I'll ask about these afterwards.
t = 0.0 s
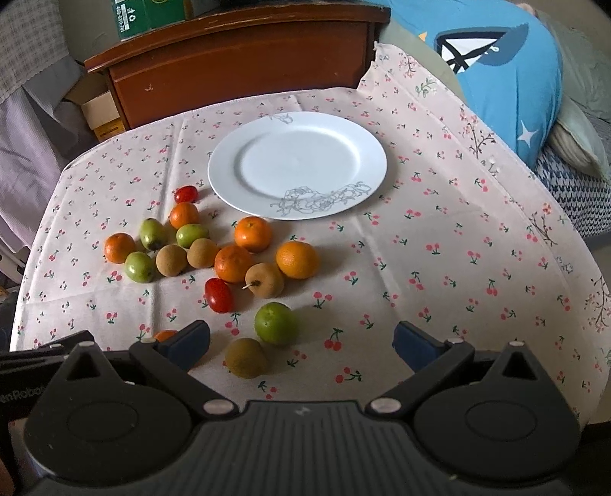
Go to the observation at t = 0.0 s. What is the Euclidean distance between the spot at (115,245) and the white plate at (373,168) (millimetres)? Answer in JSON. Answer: {"result_mm": 280}
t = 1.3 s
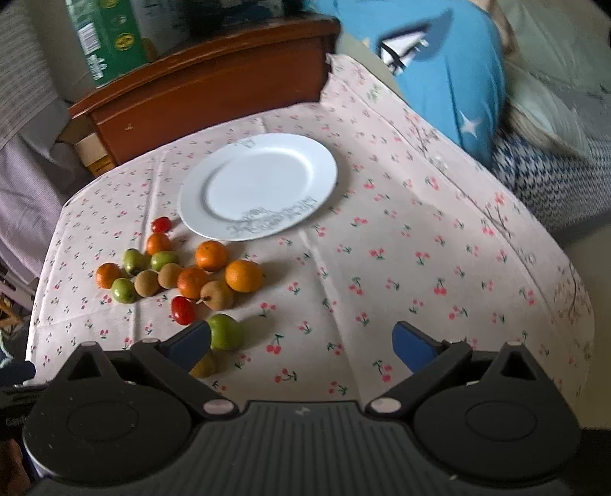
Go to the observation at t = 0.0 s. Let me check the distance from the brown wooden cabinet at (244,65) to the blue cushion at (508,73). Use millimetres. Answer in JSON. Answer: {"result_mm": 375}
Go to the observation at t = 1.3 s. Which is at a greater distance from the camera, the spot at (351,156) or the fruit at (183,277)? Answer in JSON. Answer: {"result": "spot at (351,156)"}
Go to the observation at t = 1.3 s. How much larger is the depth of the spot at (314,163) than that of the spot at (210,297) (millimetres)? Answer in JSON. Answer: {"result_mm": 114}
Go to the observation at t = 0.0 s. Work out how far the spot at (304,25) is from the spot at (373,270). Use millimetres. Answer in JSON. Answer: {"result_mm": 384}
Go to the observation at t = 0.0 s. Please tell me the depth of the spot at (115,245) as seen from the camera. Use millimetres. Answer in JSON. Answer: {"result_mm": 232}
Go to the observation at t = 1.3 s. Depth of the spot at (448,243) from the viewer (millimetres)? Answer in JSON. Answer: {"result_mm": 259}
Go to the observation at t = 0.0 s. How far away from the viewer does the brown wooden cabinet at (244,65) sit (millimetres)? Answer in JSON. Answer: {"result_mm": 373}
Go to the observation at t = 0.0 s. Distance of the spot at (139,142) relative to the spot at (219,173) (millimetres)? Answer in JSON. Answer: {"result_mm": 209}
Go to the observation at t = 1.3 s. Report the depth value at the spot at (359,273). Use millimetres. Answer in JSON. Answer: {"result_mm": 255}
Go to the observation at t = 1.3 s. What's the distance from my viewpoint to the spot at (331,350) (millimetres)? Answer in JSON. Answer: {"result_mm": 215}
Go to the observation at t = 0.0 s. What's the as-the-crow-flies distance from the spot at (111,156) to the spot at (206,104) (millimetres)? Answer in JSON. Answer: {"result_mm": 184}
